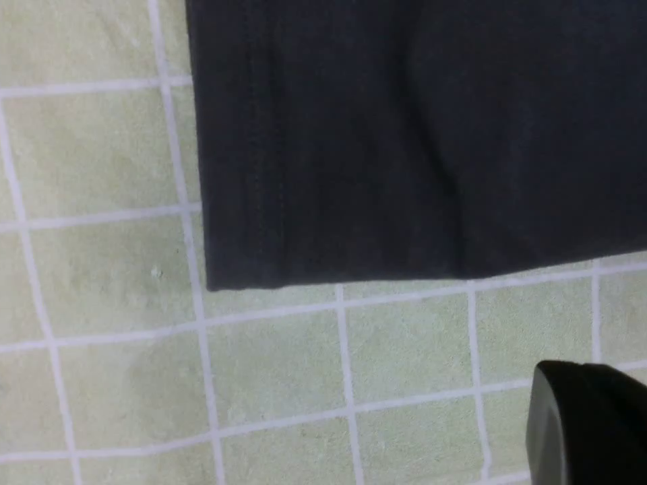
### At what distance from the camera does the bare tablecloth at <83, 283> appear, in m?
0.200 meters

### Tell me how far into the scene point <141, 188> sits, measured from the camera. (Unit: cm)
19.6 centimeters

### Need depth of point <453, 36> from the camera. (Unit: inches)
7.7 inches

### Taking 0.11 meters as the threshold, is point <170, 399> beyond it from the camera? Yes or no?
yes

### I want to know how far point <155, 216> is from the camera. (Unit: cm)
19.8 centimeters

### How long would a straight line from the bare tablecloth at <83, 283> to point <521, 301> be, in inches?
5.9 inches

